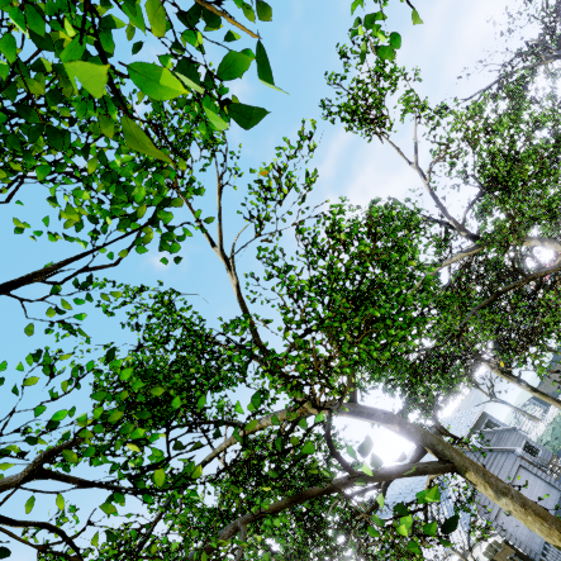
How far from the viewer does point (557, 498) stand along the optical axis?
23.1 meters

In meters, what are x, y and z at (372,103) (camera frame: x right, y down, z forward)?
(3.45, -6.56, 15.84)

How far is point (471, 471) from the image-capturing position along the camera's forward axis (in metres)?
7.86

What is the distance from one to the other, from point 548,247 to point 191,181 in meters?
16.4

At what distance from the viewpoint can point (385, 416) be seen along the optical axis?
916 cm

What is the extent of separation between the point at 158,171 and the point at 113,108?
149 centimetres

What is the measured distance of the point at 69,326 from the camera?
12.1 ft

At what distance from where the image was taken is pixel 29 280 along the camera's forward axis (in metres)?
3.43

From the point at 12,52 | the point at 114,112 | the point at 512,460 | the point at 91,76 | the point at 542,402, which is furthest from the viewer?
the point at 542,402

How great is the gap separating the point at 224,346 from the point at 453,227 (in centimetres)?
1218

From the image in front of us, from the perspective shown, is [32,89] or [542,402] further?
[542,402]

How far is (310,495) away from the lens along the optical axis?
7819 mm

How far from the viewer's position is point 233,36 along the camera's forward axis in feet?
10.7

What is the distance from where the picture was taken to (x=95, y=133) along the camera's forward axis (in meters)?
2.90

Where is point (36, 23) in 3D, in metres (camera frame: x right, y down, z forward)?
(-1.03, -1.07, 1.78)

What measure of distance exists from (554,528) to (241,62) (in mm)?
8955

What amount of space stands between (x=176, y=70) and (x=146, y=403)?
27.7 ft

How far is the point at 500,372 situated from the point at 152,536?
22436 millimetres

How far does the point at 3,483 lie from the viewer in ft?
18.0

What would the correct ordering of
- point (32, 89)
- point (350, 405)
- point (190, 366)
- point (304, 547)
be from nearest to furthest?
point (32, 89), point (190, 366), point (350, 405), point (304, 547)

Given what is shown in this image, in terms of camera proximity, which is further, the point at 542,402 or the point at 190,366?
the point at 542,402

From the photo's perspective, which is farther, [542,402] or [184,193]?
[542,402]

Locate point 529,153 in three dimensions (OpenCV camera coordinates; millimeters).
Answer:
(10065, -5017, 16992)
